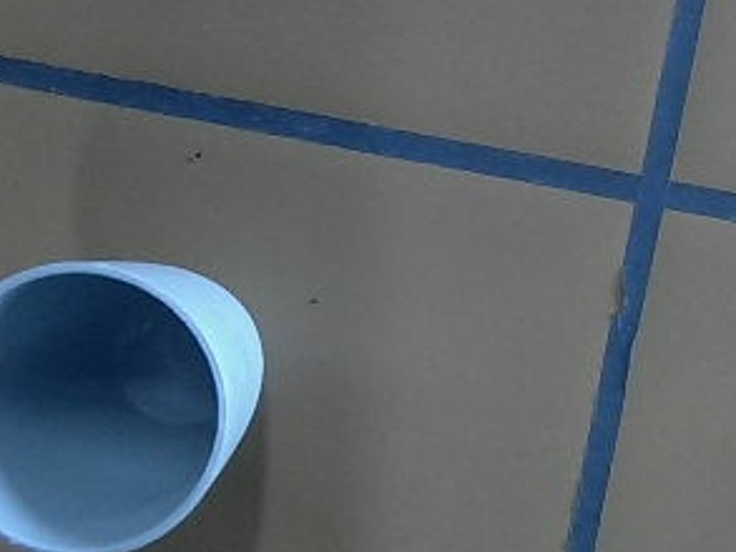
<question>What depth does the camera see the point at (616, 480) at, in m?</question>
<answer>0.407 m, roughly.</answer>
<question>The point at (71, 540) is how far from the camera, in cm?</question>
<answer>32.6 cm from the camera.</answer>
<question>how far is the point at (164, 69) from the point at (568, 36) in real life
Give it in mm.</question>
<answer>The distance is about 141 mm.</answer>
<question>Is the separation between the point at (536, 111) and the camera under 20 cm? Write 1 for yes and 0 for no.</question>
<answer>0</answer>
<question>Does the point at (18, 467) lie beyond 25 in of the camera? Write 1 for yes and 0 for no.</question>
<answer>0</answer>
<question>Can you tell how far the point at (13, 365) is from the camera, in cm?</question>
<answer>Roughly 35.8 cm from the viewpoint.</answer>
